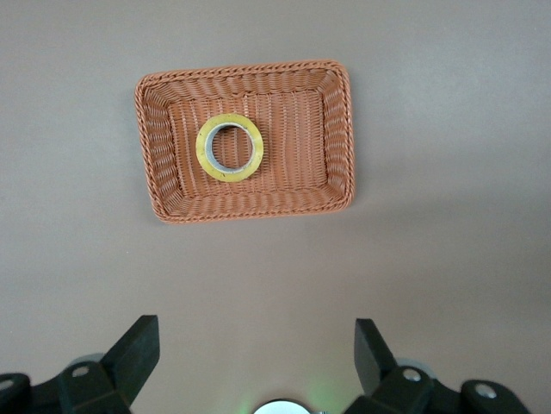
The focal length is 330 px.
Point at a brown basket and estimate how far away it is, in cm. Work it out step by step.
Location: (297, 101)
Edges: (143, 149), (352, 134)
Size in the image = √((352 - 143)² + (149 - 134)²) = 210 px
Real size ≈ 34.4 cm
Depth = focal length · real size / size in the image = 330 · 34.4 / 210 = 54.1 cm
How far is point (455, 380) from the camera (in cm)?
71.7
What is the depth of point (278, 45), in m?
0.579
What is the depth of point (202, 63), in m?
0.583
